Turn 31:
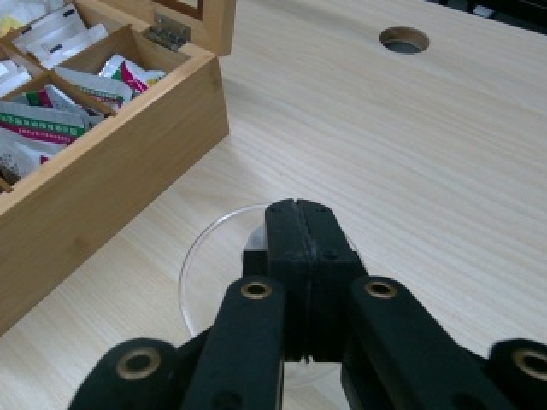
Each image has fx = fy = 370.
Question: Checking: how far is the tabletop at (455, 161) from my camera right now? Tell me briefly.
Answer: About 11 inches from the camera.

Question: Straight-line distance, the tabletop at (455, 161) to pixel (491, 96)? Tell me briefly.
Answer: I'd say 4 inches.

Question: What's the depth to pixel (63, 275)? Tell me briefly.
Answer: About 9 inches.

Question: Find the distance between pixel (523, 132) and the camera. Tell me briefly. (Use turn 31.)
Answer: 12 inches.

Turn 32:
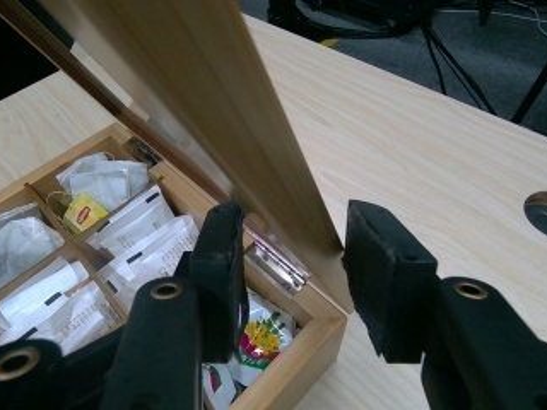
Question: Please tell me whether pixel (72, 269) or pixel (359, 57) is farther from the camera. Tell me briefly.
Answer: pixel (359, 57)

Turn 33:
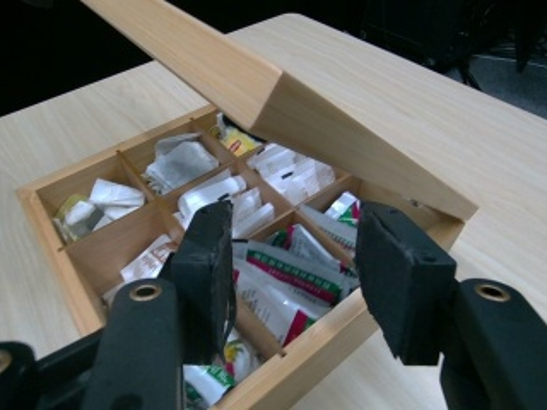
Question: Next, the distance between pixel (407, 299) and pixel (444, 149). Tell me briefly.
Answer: They're about 15 inches apart.

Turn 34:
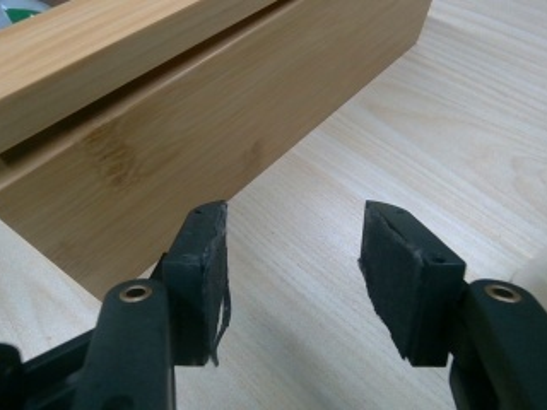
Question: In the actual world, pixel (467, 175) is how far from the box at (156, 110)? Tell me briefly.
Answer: 6 inches

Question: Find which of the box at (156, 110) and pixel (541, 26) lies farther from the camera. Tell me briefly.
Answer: That would be pixel (541, 26).

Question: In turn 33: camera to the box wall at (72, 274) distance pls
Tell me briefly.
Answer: It's about 9 inches away.

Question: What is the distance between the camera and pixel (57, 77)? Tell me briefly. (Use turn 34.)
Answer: Maybe 3 inches.

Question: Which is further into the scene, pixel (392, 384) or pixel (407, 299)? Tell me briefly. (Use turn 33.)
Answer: Pixel (392, 384) is further.

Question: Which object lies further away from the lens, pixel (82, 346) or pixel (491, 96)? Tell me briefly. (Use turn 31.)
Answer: It would be pixel (491, 96).

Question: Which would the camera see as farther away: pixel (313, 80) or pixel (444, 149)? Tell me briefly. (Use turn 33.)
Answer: Pixel (313, 80) is the farther one.

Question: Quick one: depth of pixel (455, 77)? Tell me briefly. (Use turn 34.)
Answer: 9 inches from the camera.

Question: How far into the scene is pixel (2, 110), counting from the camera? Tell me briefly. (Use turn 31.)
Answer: It's roughly 8 inches from the lens.

